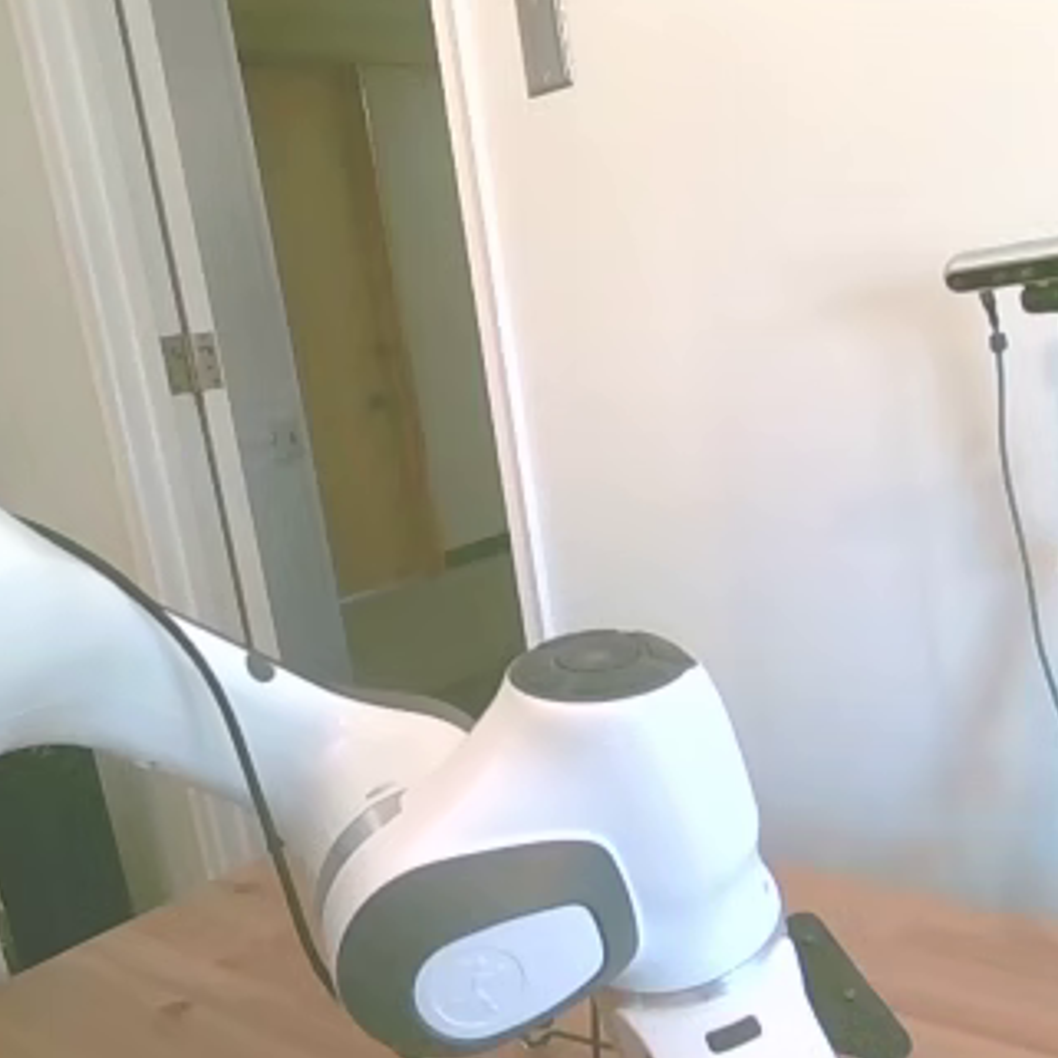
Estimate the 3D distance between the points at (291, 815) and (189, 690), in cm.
7.5
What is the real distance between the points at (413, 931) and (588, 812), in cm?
7.5
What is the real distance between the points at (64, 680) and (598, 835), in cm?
19.4
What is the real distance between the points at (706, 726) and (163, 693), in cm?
21.4
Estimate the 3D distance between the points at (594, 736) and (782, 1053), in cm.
14.3
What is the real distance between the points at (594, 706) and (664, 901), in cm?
8.3
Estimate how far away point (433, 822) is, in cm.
46.6
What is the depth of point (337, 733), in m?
0.551
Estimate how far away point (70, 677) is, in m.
0.448
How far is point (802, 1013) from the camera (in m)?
0.499
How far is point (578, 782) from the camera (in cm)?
46.6
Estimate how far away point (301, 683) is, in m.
0.547
